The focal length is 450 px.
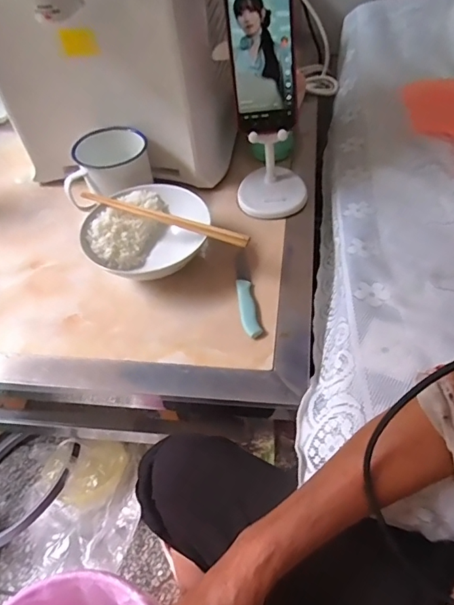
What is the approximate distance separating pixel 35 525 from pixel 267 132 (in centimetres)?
81.6

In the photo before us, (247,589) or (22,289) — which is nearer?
(247,589)

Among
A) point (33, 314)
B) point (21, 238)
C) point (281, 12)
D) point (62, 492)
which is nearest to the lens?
point (281, 12)

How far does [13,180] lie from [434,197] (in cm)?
63.1

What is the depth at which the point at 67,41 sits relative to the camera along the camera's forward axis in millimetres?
547

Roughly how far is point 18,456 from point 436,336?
0.923m

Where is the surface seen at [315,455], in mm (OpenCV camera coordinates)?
(82, 142, 404)

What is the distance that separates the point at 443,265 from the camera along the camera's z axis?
522 mm

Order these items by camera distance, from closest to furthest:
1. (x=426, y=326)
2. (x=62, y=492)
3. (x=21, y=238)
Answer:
1. (x=426, y=326)
2. (x=21, y=238)
3. (x=62, y=492)

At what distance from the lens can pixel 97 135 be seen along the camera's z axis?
2.060ft

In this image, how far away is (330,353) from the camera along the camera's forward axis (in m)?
0.477

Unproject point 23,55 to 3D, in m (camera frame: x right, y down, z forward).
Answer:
(-0.244, -0.297, 0.566)

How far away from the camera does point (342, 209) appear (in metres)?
0.619

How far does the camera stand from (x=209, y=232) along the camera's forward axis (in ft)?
1.703

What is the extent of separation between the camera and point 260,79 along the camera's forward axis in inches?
21.30

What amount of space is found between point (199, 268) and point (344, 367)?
0.763ft

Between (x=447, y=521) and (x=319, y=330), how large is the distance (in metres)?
0.240

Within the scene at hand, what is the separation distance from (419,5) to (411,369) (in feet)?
2.618

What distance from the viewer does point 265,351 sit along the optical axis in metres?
0.487

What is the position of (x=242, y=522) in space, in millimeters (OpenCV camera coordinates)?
(14, 200, 398)

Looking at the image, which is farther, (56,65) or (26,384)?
(56,65)

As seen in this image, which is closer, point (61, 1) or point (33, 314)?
point (61, 1)

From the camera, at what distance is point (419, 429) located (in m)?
0.336
